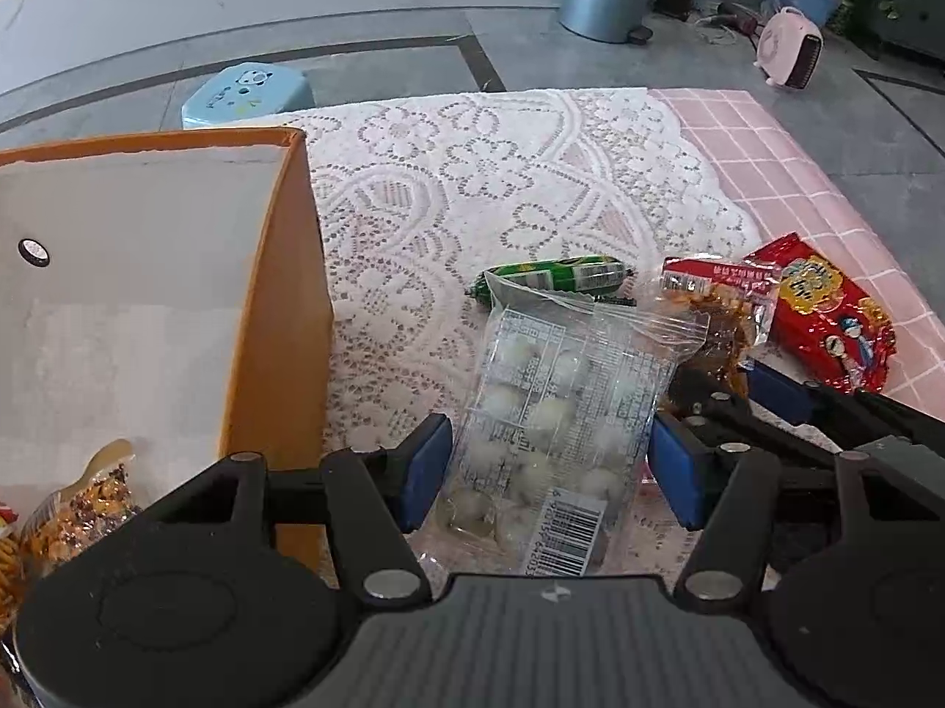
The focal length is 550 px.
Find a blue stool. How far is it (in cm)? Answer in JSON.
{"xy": [249, 91], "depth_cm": 79.2}
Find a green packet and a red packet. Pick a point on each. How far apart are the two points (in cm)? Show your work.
Green packet: at (587, 273), depth ~ 29.6 cm
Red packet: at (827, 319), depth ~ 30.5 cm
Gap across the image ~ 15.2 cm
Depth gap = 30.5 - 29.6 = 0.9 cm
Total distance = sqrt(gap across the image**2 + depth gap**2) = sqrt(15.2**2 + 0.9**2) = 15.2 cm
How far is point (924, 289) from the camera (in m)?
1.062
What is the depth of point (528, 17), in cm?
147.1
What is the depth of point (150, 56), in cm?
108.2
